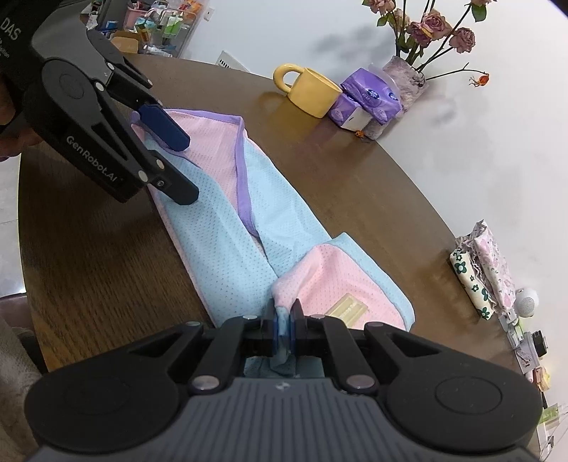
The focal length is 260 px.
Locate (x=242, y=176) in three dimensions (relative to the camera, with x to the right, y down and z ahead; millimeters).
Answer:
(-39, -60, 242)

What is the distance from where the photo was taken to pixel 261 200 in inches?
9.35

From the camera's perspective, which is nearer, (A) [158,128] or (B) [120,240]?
(B) [120,240]

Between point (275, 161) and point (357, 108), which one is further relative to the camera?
point (357, 108)

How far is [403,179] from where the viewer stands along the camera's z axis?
2.008 ft

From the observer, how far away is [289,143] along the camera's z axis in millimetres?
356

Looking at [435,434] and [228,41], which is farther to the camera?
[228,41]

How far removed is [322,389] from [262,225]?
17.0 centimetres

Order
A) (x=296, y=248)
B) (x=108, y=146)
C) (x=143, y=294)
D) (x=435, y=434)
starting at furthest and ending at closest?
1. (x=296, y=248)
2. (x=143, y=294)
3. (x=108, y=146)
4. (x=435, y=434)

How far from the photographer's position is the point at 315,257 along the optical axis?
187 mm

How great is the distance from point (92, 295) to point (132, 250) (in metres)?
0.040

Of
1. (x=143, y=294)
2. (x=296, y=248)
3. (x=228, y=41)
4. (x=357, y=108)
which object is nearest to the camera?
(x=143, y=294)

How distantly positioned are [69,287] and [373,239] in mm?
312

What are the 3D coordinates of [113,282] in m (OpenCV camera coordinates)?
(-0.098, 0.024, 0.128)

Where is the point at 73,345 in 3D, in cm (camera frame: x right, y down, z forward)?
(-10.7, 5.3, 9.5)

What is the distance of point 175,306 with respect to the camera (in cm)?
14.2

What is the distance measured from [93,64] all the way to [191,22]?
1666 millimetres

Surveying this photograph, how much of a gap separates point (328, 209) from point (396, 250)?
0.397ft

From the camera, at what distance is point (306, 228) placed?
9.66 inches

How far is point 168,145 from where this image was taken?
0.674 feet

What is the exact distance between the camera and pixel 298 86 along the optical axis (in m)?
0.473

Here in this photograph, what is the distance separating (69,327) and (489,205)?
2.681ft

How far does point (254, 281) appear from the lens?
0.563 ft
